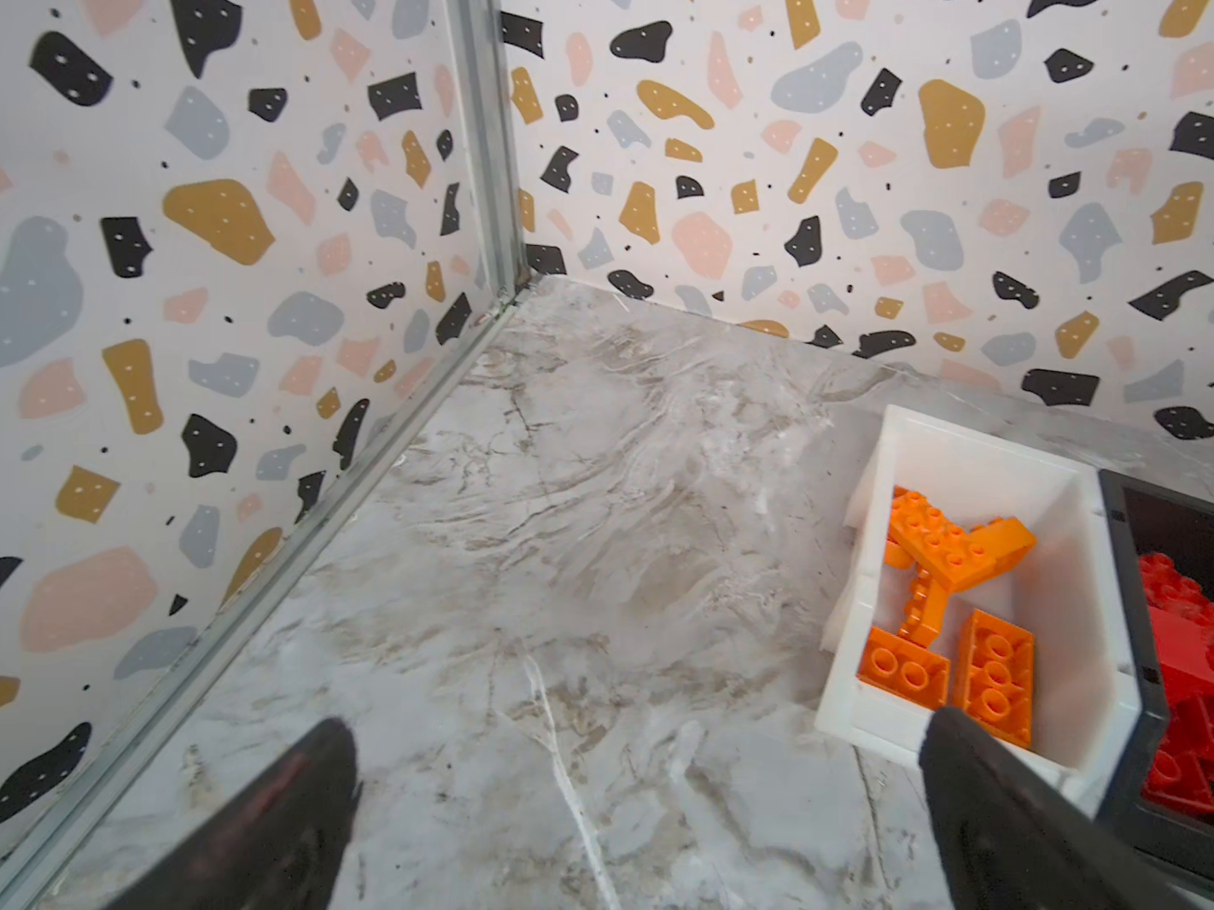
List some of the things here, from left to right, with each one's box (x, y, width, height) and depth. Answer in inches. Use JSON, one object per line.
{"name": "white plastic bin", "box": [816, 406, 325, 409], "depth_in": 10.4}
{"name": "orange toy brick", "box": [858, 627, 91, 83], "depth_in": 12.2}
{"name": "orange toy brick", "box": [889, 492, 110, 100], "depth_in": 13.2}
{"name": "orange toy brick", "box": [899, 578, 50, 69], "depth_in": 12.6}
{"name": "orange toy brick", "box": [950, 610, 84, 139], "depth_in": 12.0}
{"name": "orange toy brick", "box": [968, 517, 68, 58], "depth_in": 13.9}

